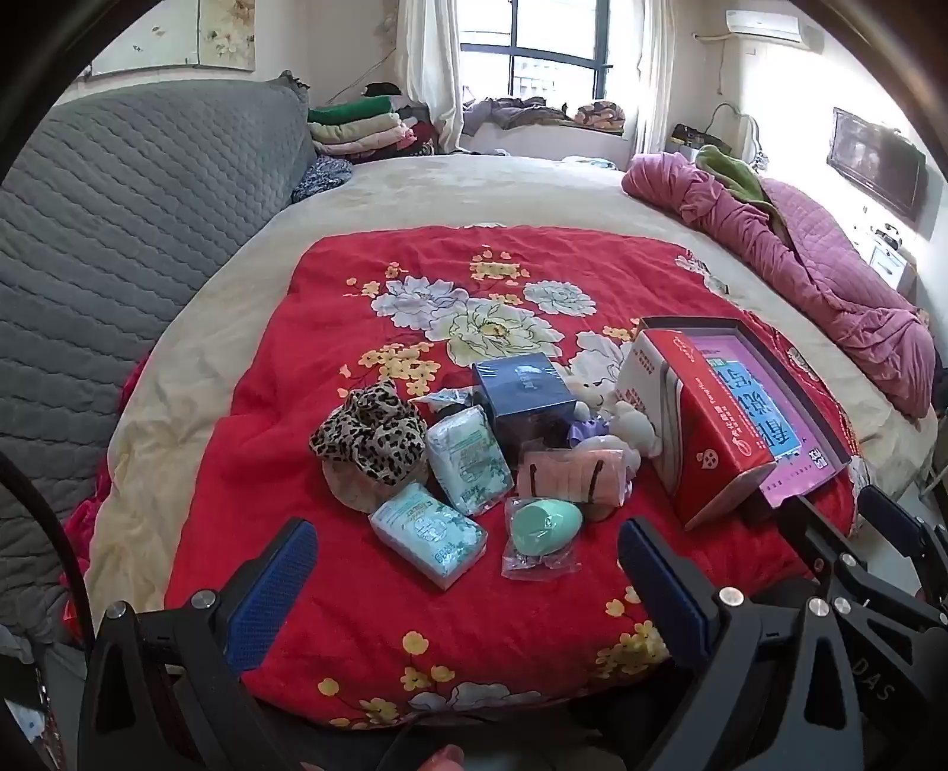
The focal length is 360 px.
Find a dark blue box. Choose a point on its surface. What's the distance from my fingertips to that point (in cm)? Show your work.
Where the fingertips would meet: pixel (469, 509), depth ≈ 13.1 cm
Dark blue box: pixel (528, 402), depth ≈ 30.3 cm
Ahead = object depth − fingertip depth = 30.3 − 13.1 = 17.2 cm
Right of the fingertips ≈ 4.9 cm
Down from the fingertips ≈ -4.5 cm
Straight-line distance = √(ahead² + right² + down²) = √(17.2² + 4.9² + (-4.5)²) = 18.4 cm
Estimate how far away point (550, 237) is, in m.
0.672
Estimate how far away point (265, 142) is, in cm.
84.7
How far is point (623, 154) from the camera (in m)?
2.405
